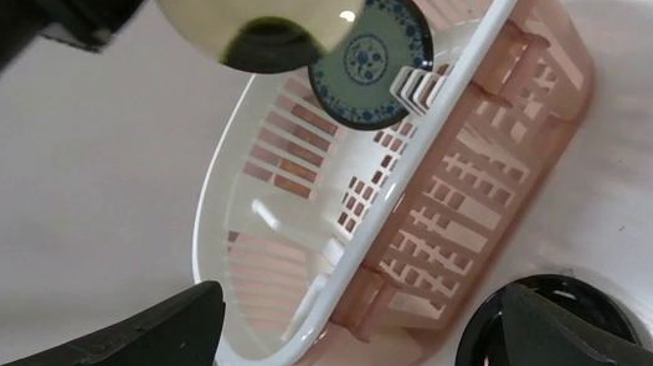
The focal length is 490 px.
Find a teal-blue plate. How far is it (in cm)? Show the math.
Position in the image: (389, 39)
Endpoints: (335, 120), (419, 10)
Size in pixels = √((419 - 335)² + (120 - 10)²) = 138 px
Real size ≈ 14.7 cm
Depth = focal length · real size / size in pixels = 490 · 14.7 / 138 = 52.2 cm
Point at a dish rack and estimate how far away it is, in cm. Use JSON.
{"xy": [332, 197], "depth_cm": 62.4}
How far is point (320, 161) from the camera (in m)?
0.617
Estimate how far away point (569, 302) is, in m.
0.356
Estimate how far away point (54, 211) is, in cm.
68.5
